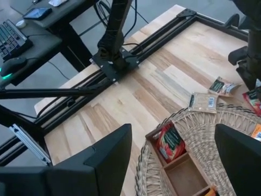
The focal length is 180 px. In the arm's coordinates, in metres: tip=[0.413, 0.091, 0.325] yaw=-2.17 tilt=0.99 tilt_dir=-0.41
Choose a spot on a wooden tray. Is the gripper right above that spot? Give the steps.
Wooden tray: at (180, 171)
Where the gripper would land: (202, 193)
Offset right in the image ≈ -0.043 m
Offset up in the image ≈ 0.046 m
Image right, in the arm's axes = (cos(yaw), sin(yaw)) = (cos(-2.17), sin(-2.17)) = (-0.564, -0.826)
Image up, in the arm's axes = (-sin(yaw), cos(yaw)) = (0.826, -0.564)
Move = offset right × image right + offset up × image up = -0.043 × (-0.564, -0.826) + 0.046 × (0.826, -0.564) = (0.062, 0.010) m
Goal = tip + move = (0.413, 0.091) + (0.062, 0.010) = (0.475, 0.101) m
Length of the move = √(0.062² + 0.010²) = 0.063 m
Lined up (within 0.02 m)? 0.063 ≥ 0.02, so no
